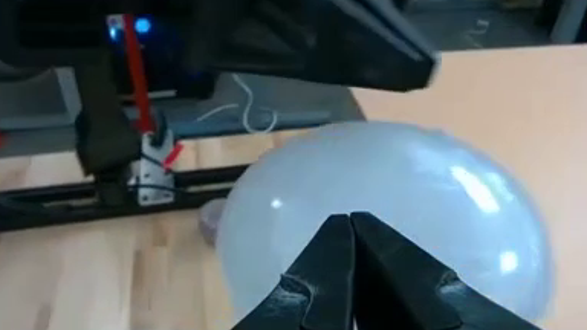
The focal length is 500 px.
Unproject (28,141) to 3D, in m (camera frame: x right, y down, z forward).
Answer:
(-1.145, -0.104, 2.205)

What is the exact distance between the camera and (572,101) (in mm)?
1045

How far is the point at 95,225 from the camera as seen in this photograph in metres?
0.75

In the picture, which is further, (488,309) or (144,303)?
(144,303)

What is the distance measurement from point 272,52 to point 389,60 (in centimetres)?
4.0

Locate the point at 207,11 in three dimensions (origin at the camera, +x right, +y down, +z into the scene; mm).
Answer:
(-26, -48, 154)

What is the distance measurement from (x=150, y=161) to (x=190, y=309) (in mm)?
259

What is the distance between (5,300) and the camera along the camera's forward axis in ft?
2.10

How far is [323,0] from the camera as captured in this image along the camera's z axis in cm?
15.0

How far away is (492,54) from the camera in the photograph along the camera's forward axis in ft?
4.03

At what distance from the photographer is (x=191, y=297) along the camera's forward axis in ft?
2.13

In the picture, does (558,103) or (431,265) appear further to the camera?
(558,103)

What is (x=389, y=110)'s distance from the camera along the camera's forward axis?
3.263ft

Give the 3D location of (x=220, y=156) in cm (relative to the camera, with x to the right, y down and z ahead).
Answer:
(-12.5, -1.5, 87.6)

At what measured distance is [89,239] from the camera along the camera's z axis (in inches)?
28.55

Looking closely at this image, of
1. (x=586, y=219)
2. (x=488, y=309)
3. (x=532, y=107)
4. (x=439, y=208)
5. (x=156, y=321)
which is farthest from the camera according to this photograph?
(x=532, y=107)

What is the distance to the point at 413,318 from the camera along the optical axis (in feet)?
0.21

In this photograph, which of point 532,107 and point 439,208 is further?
point 532,107

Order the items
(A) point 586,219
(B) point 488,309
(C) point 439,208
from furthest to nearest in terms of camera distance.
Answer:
1. (A) point 586,219
2. (C) point 439,208
3. (B) point 488,309

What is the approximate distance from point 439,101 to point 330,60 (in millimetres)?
928

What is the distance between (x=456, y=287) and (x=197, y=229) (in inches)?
27.36

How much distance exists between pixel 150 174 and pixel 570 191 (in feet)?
2.24

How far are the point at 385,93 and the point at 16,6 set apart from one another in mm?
978
